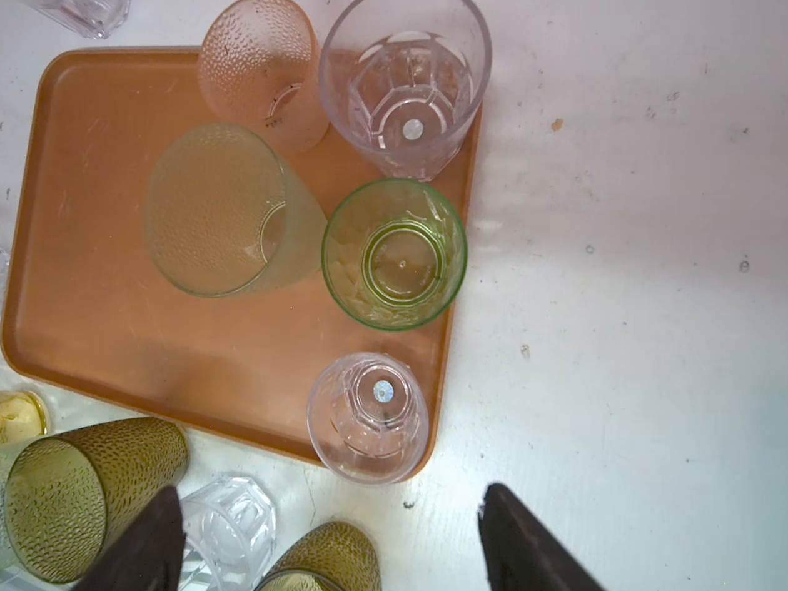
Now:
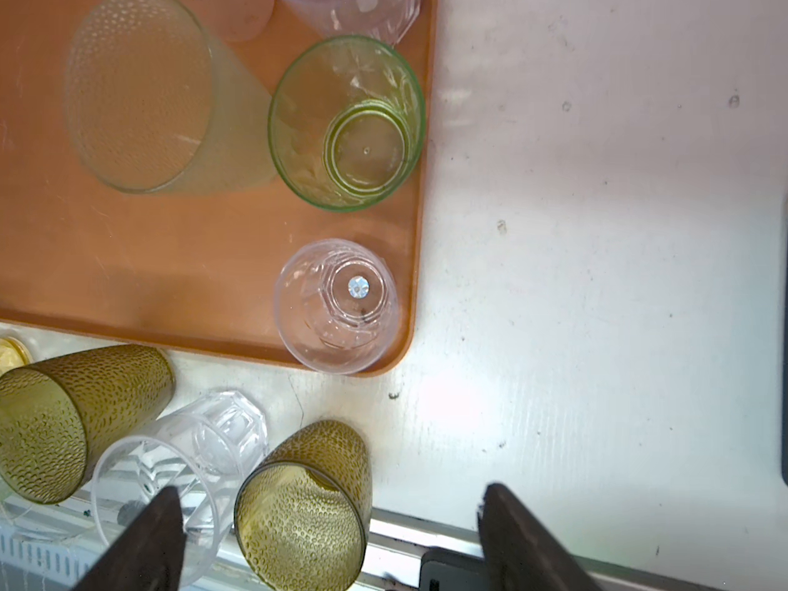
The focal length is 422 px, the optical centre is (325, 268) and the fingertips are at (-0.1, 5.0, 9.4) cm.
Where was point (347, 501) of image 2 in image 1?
out of view
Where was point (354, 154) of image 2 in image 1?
[390, 265]
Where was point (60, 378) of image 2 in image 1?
[90, 453]
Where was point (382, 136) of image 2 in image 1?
[417, 252]
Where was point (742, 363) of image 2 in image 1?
[758, 519]
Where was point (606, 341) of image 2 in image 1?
[624, 477]
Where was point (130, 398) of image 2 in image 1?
[149, 477]
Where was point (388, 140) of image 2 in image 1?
[422, 256]
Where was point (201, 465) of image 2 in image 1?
[205, 553]
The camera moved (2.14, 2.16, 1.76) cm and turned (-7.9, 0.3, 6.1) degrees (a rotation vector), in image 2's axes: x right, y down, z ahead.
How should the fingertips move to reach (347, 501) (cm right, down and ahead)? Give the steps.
In image 1: out of view, so can't triangulate
Estimated depth: about 20.8 cm
Right of the camera: about 1.2 cm
Down from the camera: about 10.8 cm
Offset = (right, down, depth) - fingertips = (1.2, 10.8, 20.8) - (-0.1, 5.0, 9.4) = (1.3, 5.8, 11.4) cm
Between the fingers? no
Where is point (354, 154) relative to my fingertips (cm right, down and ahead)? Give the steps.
In image 1: (390, 265)
Lens distortion: small, but non-square pixels can throw off triangulation
Estimated depth: about 26.4 cm
Right of the camera: about 1.9 cm
Down from the camera: about -6.7 cm
Offset = (right, down, depth) - fingertips = (1.9, -6.7, 26.4) - (-0.1, 5.0, 9.4) = (2.0, -11.7, 17.0) cm
Between the fingers? no
